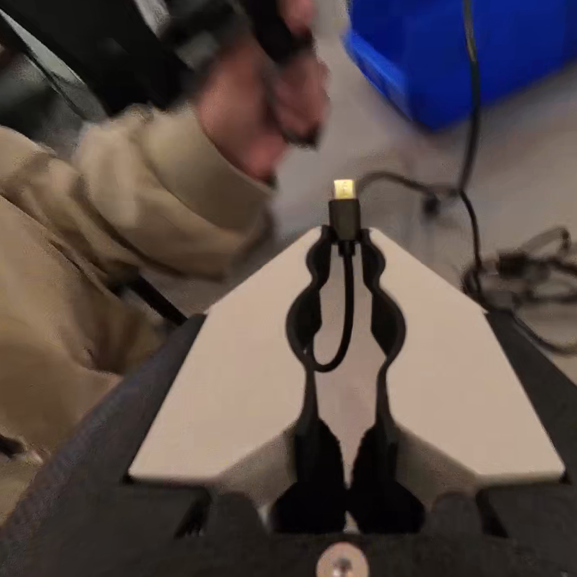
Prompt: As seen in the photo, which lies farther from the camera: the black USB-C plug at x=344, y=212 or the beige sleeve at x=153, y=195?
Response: The beige sleeve is the farther one.

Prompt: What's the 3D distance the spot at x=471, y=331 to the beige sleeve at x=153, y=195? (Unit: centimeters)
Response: Best guess: 29.3 centimeters.

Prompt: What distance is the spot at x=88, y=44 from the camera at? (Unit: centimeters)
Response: Around 123.4 centimeters.

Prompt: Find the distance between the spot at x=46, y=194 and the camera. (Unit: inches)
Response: 14.1 inches, roughly.

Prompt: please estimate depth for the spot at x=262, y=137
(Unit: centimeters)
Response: It's roughly 31.6 centimeters from the lens.

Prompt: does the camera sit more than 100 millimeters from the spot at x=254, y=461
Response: nope

